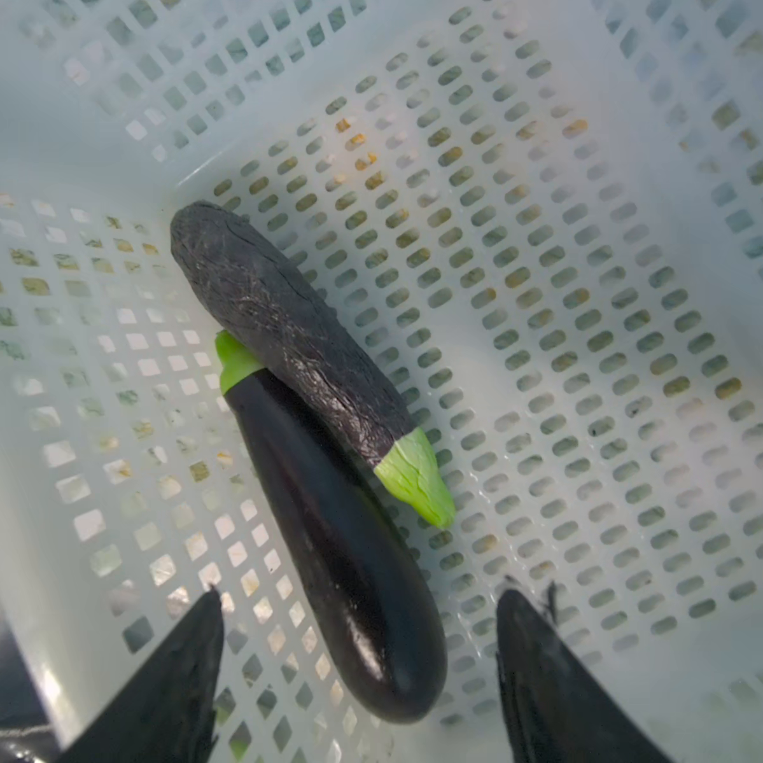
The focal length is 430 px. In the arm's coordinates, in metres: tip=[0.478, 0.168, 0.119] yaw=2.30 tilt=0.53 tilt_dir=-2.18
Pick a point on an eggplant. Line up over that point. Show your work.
Eggplant: pixel (364, 586)
Spot straight below the gripper: (375, 524)
Offset right in the image ≈ -0.003 m
Offset up in the image ≈ -0.020 m
Image right, in the arm's axes = (cos(yaw), sin(yaw)) = (cos(2.30), sin(2.30)) = (-0.666, 0.746)
Image up, in the arm's axes = (-sin(yaw), cos(yaw)) = (-0.746, -0.666)
Move = offset right × image right + offset up × image up = -0.003 × (-0.666, 0.746) + (-0.020) × (-0.746, -0.666) = (0.017, 0.011) m
Target = tip + move = (0.478, 0.168) + (0.017, 0.011) = (0.495, 0.179) m
Length of the move = √(0.017² + 0.011²) = 0.02025 m
Lined up before the move (within 0.02 m)? 0.02025 ≥ 0.02, so no
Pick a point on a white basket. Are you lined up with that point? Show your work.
White basket: pixel (606, 212)
Spot straight below the gripper: (375, 524)
Offset right in the image ≈ 0.095 m
Offset up in the image ≈ 0.118 m
Image right, in the arm's axes = (cos(yaw), sin(yaw)) = (cos(2.30), sin(2.30)) = (-0.666, 0.746)
Image up, in the arm's axes = (-sin(yaw), cos(yaw)) = (-0.746, -0.666)
Move = offset right × image right + offset up × image up = 0.095 × (-0.666, 0.746) + 0.118 × (-0.746, -0.666) = (-0.151, -0.008) m
Target = tip + move = (0.478, 0.168) + (-0.151, -0.008) = (0.327, 0.160) m
Length of the move = √((-0.151)² + (-0.008)²) = 0.151 m
Lined up (within 0.02 m)? 0.151 ≥ 0.02, so no
